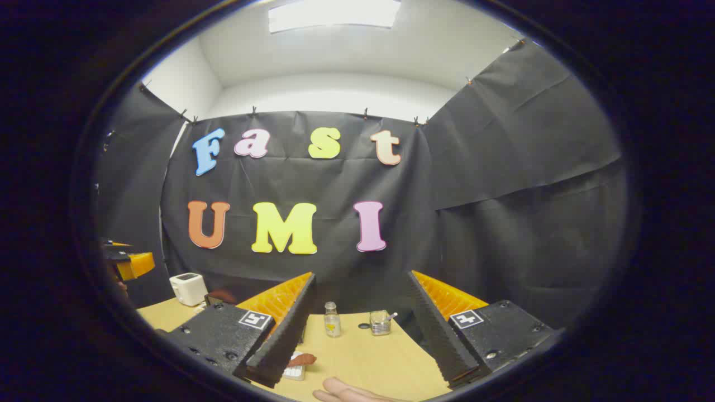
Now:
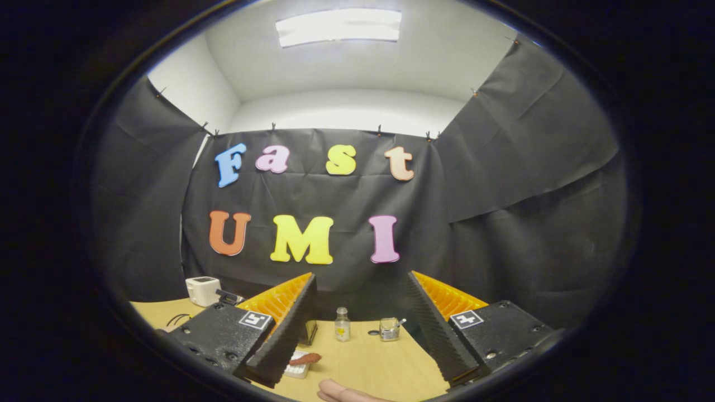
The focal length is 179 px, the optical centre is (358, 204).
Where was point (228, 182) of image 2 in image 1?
[206, 169]
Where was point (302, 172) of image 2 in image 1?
[283, 156]
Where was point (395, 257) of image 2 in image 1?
[382, 245]
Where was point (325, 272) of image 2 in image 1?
[310, 263]
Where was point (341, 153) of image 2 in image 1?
[324, 136]
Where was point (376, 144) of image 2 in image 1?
[362, 127]
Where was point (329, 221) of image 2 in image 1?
[312, 208]
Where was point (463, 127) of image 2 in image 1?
[454, 114]
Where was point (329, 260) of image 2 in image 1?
[313, 250]
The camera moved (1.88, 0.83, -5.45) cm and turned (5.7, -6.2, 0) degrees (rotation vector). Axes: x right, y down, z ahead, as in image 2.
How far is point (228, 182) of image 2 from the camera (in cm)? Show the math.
Match in image 1: (206, 169)
Lens distortion: too large to triangulate
Estimated depth ~ 98.8 cm
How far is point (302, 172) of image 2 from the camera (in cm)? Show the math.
Match in image 1: (283, 156)
Lens distortion: too large to triangulate
Estimated depth ~ 112.7 cm
